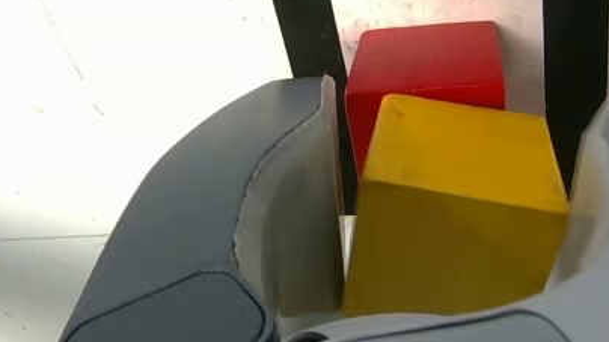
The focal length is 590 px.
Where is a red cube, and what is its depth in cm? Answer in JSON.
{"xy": [448, 62], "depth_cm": 15.6}
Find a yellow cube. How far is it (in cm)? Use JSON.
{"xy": [462, 204], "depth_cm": 11.3}
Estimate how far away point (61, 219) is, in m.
0.25
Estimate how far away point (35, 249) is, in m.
0.27
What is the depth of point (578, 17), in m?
0.17
